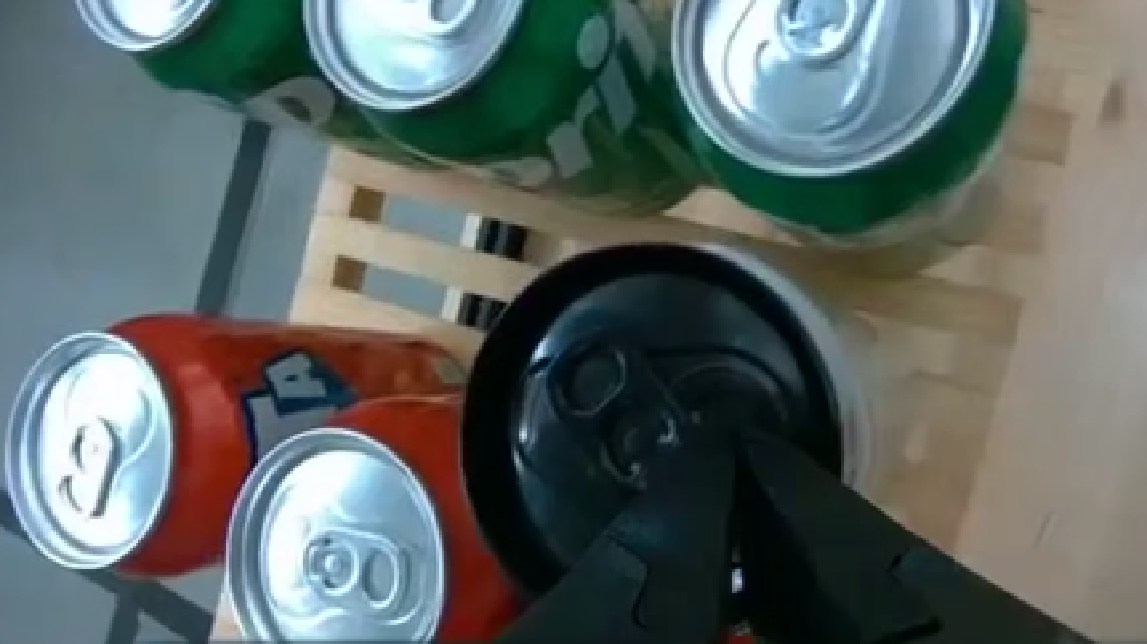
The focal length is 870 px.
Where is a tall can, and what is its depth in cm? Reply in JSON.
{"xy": [850, 3], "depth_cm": 13.8}
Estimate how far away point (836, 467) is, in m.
0.110
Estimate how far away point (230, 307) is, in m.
1.639
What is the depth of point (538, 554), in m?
0.121
